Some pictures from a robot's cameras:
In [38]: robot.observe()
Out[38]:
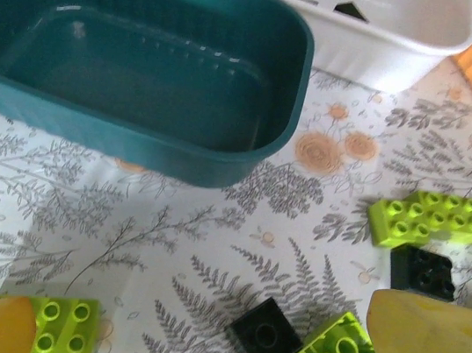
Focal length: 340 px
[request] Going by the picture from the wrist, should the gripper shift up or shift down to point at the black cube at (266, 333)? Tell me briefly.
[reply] Down from the camera's view.
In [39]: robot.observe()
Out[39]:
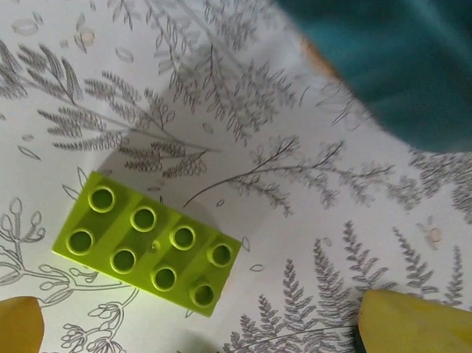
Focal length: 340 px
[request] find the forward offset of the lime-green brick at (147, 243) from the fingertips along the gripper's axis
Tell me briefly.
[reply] About 1.3 in along the axis.
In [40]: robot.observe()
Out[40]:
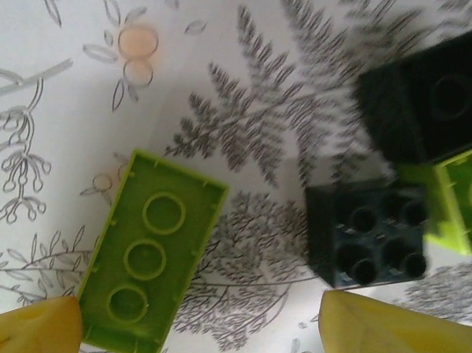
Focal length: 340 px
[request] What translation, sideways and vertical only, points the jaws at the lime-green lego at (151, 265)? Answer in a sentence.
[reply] 0.6 in left and 0.1 in up should do it.
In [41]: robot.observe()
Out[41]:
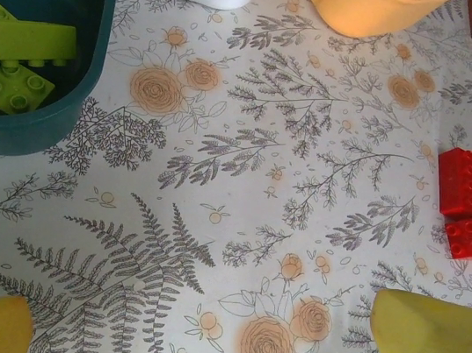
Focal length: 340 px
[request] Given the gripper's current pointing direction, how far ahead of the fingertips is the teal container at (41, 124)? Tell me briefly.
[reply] 3.4 in forward.
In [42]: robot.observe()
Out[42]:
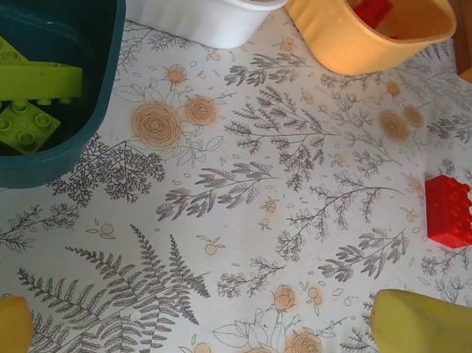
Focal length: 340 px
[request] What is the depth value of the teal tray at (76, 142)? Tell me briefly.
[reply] Approximately 6.7 in.
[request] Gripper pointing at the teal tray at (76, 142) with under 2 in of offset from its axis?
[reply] No.
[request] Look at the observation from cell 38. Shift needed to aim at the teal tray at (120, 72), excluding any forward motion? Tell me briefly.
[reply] Roughly 2.6 in left and 1.3 in up.
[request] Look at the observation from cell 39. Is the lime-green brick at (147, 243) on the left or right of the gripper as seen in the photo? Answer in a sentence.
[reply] That's left.
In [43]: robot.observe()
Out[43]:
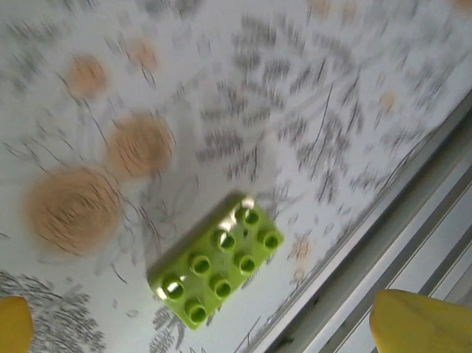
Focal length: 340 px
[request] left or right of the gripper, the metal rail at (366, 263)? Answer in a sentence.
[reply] For the metal rail at (366, 263), it's right.
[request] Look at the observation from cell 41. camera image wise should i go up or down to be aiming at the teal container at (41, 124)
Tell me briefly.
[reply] Up, in its own frame.
